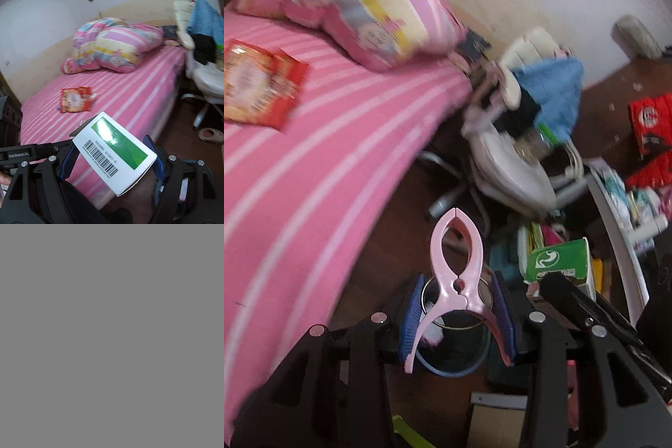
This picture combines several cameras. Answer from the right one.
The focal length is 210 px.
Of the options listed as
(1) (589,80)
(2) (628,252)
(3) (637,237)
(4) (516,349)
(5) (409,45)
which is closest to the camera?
(4) (516,349)

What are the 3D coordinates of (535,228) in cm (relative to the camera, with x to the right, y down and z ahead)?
(43.8, 2.0, 100.1)

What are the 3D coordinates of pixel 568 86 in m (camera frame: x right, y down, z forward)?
(0.664, -0.777, 0.860)

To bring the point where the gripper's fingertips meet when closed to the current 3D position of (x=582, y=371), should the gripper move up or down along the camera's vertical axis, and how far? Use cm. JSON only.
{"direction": "down", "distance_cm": 1.9}

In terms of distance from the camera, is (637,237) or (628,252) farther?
(637,237)

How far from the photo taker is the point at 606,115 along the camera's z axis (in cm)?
88.5

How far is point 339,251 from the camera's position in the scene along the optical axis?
0.275 meters

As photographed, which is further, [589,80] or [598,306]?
[589,80]

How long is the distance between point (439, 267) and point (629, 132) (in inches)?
46.80

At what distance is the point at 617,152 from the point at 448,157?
3.288ft

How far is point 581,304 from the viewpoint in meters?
0.095

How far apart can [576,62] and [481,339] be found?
140.9 centimetres

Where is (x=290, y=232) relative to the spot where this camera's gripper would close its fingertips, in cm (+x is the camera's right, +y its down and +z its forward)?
(-19.2, -2.6, 6.9)

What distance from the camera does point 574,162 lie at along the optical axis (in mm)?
920

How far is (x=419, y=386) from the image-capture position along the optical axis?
1.999 ft

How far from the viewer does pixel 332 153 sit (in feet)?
0.886

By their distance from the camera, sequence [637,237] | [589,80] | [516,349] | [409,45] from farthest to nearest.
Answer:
[589,80], [637,237], [409,45], [516,349]

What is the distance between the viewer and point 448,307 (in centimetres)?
10.6

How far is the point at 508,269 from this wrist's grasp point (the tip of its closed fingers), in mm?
937

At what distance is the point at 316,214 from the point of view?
0.779ft

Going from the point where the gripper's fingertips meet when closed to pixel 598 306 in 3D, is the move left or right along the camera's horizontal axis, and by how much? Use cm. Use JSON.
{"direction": "right", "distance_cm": 8.2}

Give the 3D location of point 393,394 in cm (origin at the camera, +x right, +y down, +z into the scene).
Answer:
(-19.8, 58.9, 54.1)

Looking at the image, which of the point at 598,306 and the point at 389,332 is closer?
the point at 389,332

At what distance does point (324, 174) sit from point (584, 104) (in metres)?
1.632

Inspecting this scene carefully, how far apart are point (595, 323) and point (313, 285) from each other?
0.936ft

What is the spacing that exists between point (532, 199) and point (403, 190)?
23.46 inches

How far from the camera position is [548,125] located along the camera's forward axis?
0.999m
